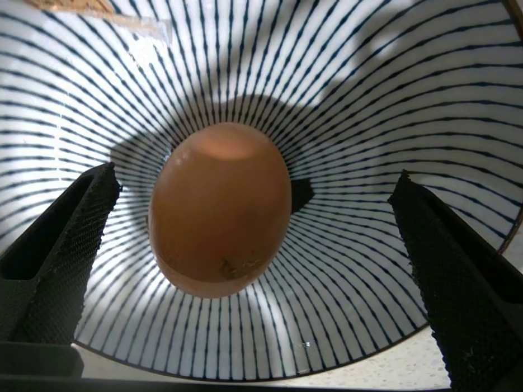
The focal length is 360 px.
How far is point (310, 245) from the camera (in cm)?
15.5
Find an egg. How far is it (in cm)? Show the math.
Location: (219, 209)
Edges: (176, 286), (263, 134)
Apparent size = √((263 − 176)² + (286 − 134)²) = 175 px
Real size ≈ 5.5 cm
Distance = focal length × real size ÷ apparent size = 360 × 5.5 ÷ 175 = 11.3 cm
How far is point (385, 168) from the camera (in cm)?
12.9
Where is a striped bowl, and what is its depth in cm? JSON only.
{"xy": [420, 111], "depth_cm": 11.3}
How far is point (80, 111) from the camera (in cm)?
12.4
